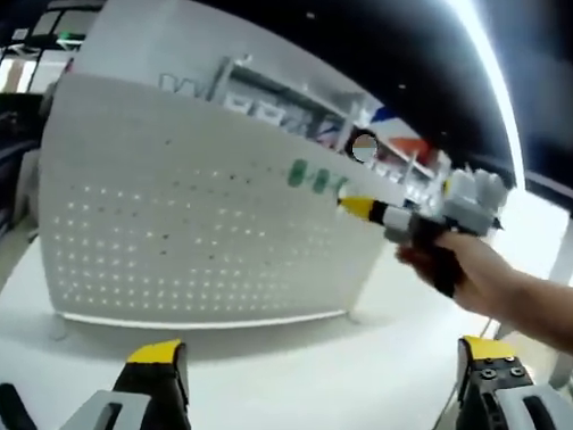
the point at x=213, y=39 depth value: 214.0 cm.
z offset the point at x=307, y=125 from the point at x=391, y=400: 277.3 cm.
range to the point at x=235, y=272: 39.7 cm.
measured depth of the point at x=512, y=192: 361.9 cm.
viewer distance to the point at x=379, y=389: 35.0 cm.
